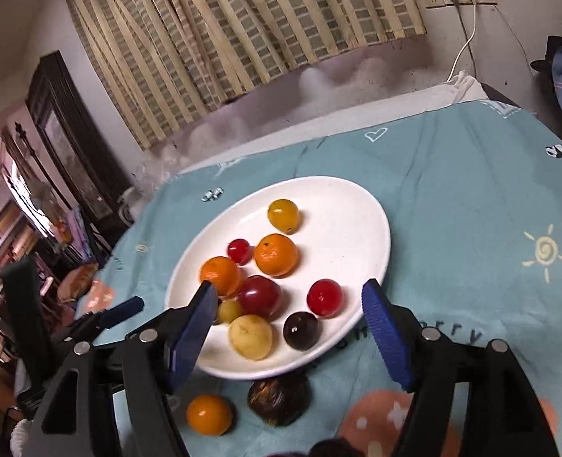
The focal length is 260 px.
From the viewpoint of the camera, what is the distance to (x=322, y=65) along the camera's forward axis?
0.83 metres

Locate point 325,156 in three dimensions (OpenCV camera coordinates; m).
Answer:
(0.074, -0.119, 0.406)

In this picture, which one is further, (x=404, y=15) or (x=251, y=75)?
(x=251, y=75)

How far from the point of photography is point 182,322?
0.277 ft

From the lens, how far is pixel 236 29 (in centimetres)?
68.7

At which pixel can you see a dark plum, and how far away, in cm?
(301, 330), 18.1 cm

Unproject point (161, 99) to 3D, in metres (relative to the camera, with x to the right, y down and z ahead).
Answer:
(-0.583, -0.615, 1.023)

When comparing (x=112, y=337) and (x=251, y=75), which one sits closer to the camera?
(x=112, y=337)

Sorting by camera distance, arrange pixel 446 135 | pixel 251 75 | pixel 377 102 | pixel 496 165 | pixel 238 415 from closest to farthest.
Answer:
pixel 238 415
pixel 496 165
pixel 446 135
pixel 377 102
pixel 251 75

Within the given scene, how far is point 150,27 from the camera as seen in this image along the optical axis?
71.5 cm

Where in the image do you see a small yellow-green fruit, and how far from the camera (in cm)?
(229, 310), 22.9 cm

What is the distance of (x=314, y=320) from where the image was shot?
190 mm

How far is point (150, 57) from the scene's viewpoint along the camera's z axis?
911 millimetres

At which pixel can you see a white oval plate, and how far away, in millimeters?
(349, 213), 270 millimeters

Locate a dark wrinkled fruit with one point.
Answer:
[280,402]

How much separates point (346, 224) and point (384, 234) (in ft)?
0.21

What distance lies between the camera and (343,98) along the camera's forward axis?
2.997 ft

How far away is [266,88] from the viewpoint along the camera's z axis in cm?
95.6

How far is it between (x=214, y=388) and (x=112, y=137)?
1.68 metres

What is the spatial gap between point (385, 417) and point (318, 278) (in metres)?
0.14

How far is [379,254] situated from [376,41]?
75.6 centimetres
